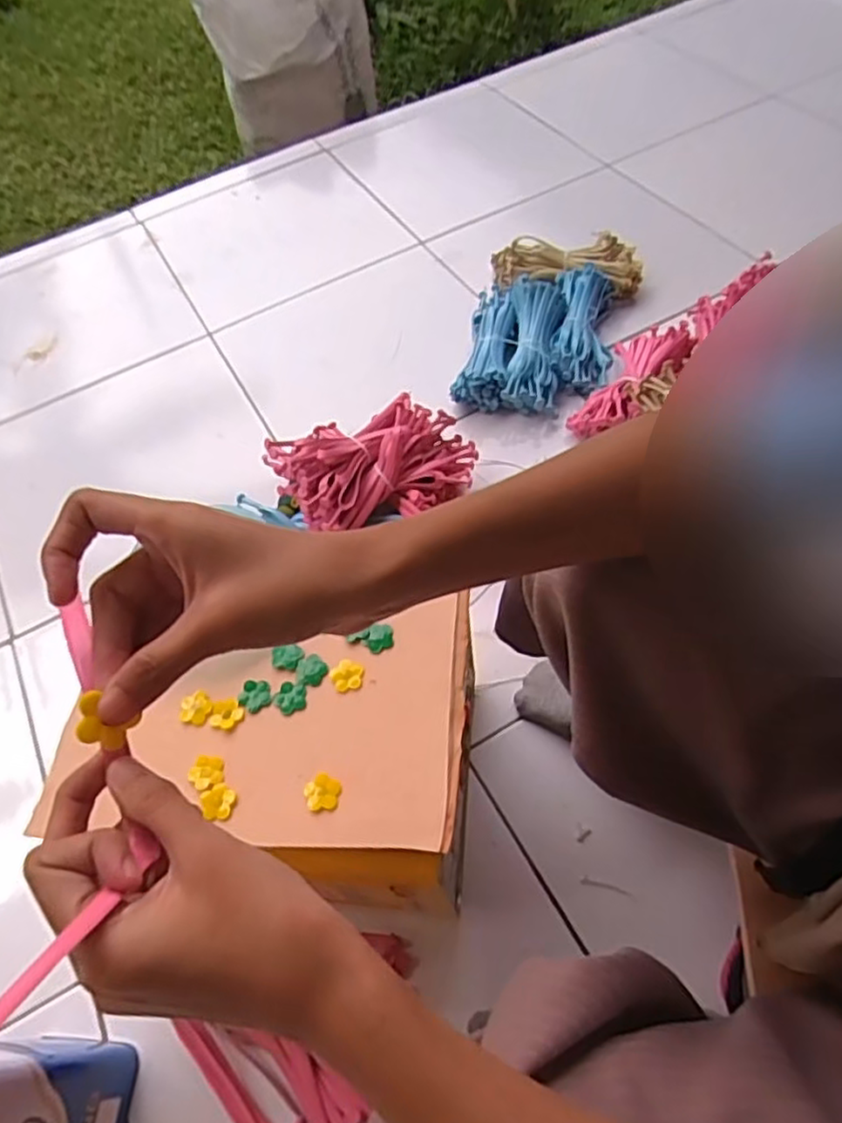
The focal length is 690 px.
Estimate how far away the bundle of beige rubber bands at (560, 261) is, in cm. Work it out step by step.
Opposite edges: (491, 257), (644, 274)
True size ≈ 23.5 cm
Size in the image = √((644 − 491)² + (274 − 257)²) = 154 px
Distance = focal length × true size ÷ size in the image = 690 × 23.5 ÷ 154 = 105.3 cm
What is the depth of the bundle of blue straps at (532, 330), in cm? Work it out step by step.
Opposite edges: (455, 379), (607, 379)
True size ≈ 21.6 cm
Size in the image = 607 − 455 = 152 px
Distance = focal length × true size ÷ size in the image = 690 × 21.6 ÷ 152 = 98.1 cm
